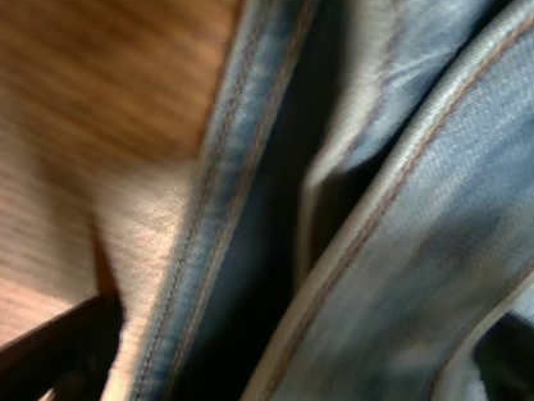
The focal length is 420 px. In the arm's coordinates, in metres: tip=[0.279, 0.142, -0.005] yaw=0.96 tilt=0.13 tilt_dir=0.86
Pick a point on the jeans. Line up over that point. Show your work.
Jeans: pixel (452, 178)
Where the gripper would land: (290, 291)
Gap right in the image ≈ 0.039 m
Gap up in the image ≈ 0.028 m
Image right, in the arm's axes = (cos(yaw), sin(yaw)) = (cos(0.96), sin(0.96)) = (0.574, 0.819)
Image up, in the arm's axes = (-sin(yaw), cos(yaw)) = (-0.819, 0.574)
Move = gap right × image right + gap up × image up = 0.039 × (0.574, 0.819) + 0.028 × (-0.819, 0.574) = (-0.001, 0.048) m
New position = tip + move = (0.279, 0.142) + (-0.001, 0.048) = (0.278, 0.190) m
Distance to move = √((-0.001)² + 0.048²) = 0.048 m
Lined up already (within 0.02 m)? 0.048 ≥ 0.02, so no
